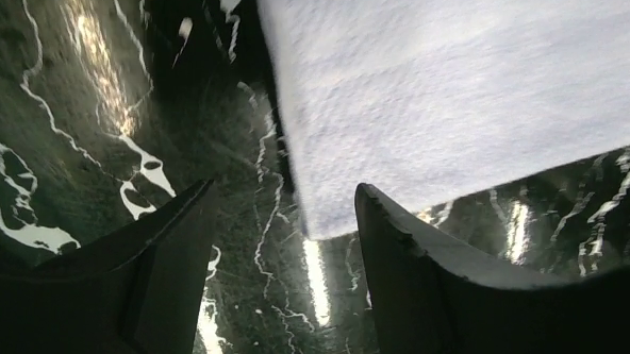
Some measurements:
How far forward until the jaws are level with the white towel seen at (456, 67)? Roughly is fine.
0.07m
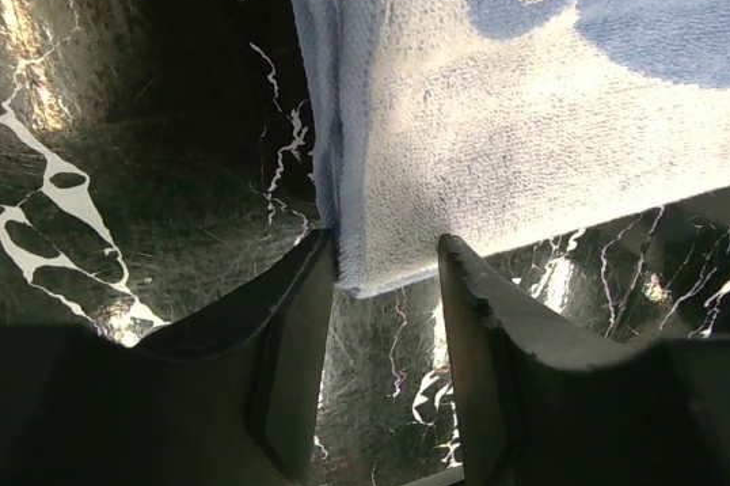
How far forward until the jaws are level with the towel seen at (555, 42)? Roughly is fine.
0.03m
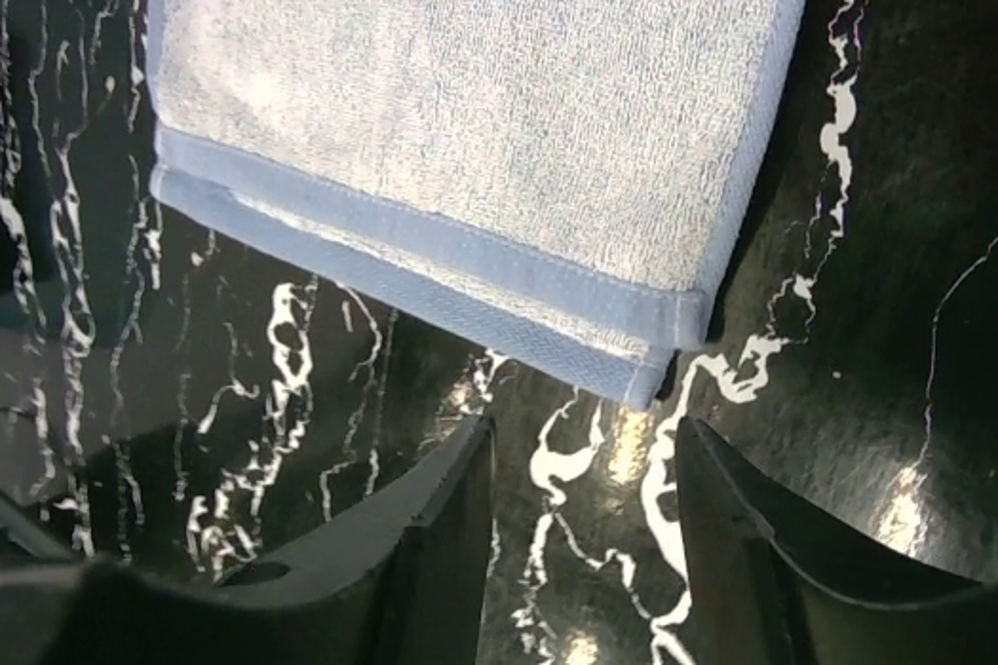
How far forward until the jaws are level with the towel seen at (478, 95)? Roughly is fine.
0.12m
